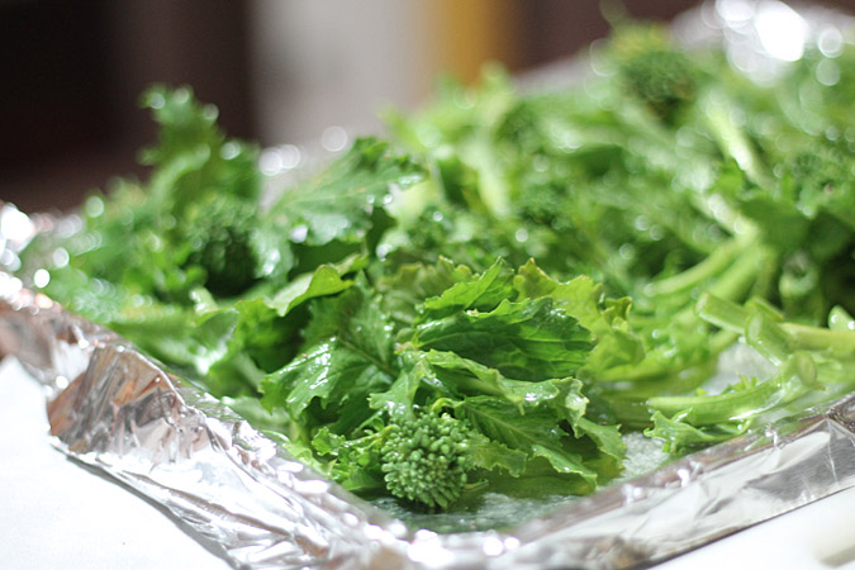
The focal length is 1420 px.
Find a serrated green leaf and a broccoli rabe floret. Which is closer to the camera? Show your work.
Serrated green leaf: pixel (513, 338), depth ≈ 43.2 cm
Broccoli rabe floret: pixel (223, 245), depth ≈ 50.4 cm
Compare the depths: 43.2 < 50.4
Answer: serrated green leaf
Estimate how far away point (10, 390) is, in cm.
51.0
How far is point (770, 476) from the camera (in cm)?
40.6
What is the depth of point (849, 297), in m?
0.513
